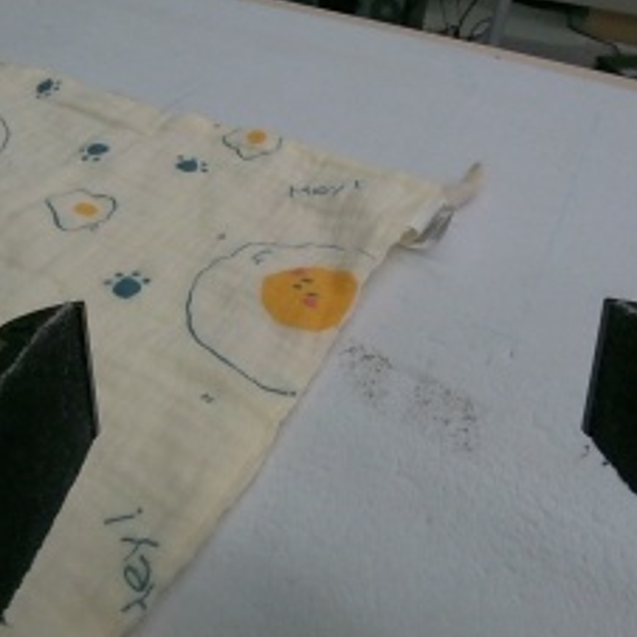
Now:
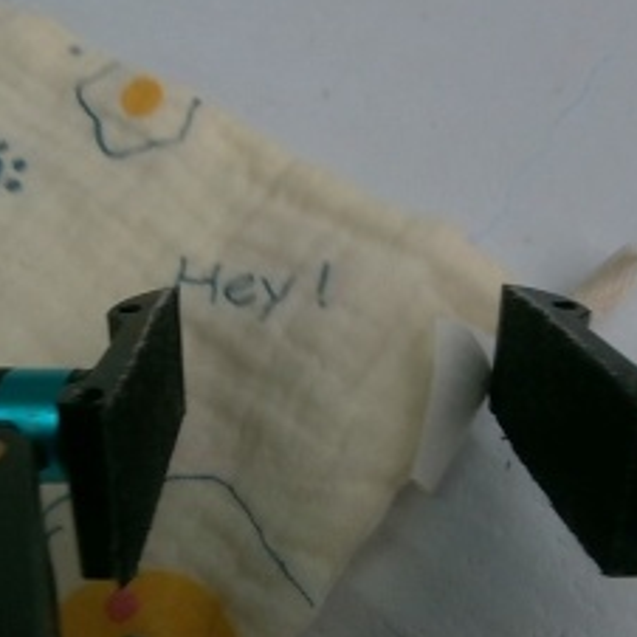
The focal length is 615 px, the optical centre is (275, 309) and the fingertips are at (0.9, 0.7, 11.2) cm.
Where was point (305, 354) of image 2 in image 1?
[355, 204]
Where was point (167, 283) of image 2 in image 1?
[286, 192]
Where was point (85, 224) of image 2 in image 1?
[243, 178]
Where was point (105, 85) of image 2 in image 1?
[237, 135]
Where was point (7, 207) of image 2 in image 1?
[203, 176]
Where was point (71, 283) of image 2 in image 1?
[242, 195]
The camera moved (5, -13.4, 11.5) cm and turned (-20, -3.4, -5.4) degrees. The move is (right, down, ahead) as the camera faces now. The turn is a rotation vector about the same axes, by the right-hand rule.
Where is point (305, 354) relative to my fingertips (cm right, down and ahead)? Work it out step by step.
Same point in image 1: (355, 204)
Lens distortion: small
Without the rotation = (355, 204) rotated by (20, 3.4, 5.4) degrees = (428, -32)
Parallax in y = -32 − 354 = -386 px
Pixels from centre = -32 − 309 = -341 px
Depth = (focal length × move down − pixels from centre × move ahead) ÷ parallax = (615 × (-13.4) − (-341) × 11.5) ÷ (-386) = (-8241 − (-3921.5)) ÷ (-386) = -4319.5 ÷ (-386) = 11.2 cm
Right of the camera = (x − centre x) × depth ÷ focal length = (305 − 275) × 11.2 ÷ 615 = 0.5 cm
Down from the camera = (y − centre y) × depth ÷ focal length = (354 − 309) × 11.2 ÷ 615 = 0.8 cm
From the fingertips = (right, down, depth) − fingertips = (0.5, 0.8, 11.2) − (0.9, 0.7, 11.2) = (-0.4, 0.1, 0.0) cm
Between the fingers? yes
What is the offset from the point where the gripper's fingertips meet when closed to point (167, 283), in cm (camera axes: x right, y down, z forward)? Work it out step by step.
Same point in image 1: (286, 192)
Lens distortion: small
Without the rotation = (286, 192) rotated by (20, 3.4, 5.4) degrees = (351, -54)
Parallax in y = -54 − 283 = -337 px
Pixels from centre = -54 − 309 = -363 px
Depth = (focal length × move down − pixels from centre × move ahead) ÷ parallax = (615 × (-13.4) − (-363) × 11.5) ÷ (-337) = (-8241 − (-4174.5)) ÷ (-337) = -4066.5 ÷ (-337) = 12.1 cm
Right of the camera = (x − centre x) × depth ÷ focal length = (167 − 275) × 12.1 ÷ 615 = -2.1 cm
Down from the camera = (y − centre y) × depth ÷ focal length = (283 − 309) × 12.1 ÷ 615 = -0.5 cm
From the fingertips = (right, down, depth) − fingertips = (-2.1, -0.5, 12.1) − (0.9, 0.7, 11.2) = (-3.0, -1.2, 0.9) cm
Between the fingers? maybe
